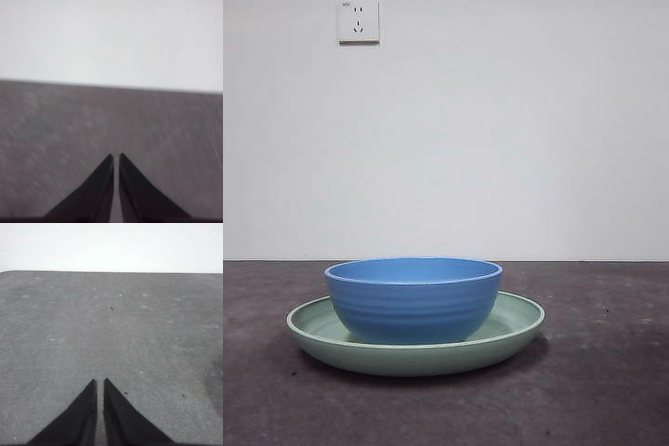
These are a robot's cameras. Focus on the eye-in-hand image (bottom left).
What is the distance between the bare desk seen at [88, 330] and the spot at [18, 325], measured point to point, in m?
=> approximately 0.135m
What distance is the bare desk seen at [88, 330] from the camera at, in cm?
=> approximately 39.5cm
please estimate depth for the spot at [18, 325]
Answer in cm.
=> approximately 39.6cm
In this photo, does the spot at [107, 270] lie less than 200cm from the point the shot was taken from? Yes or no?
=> yes
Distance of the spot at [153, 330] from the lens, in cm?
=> approximately 40.4cm
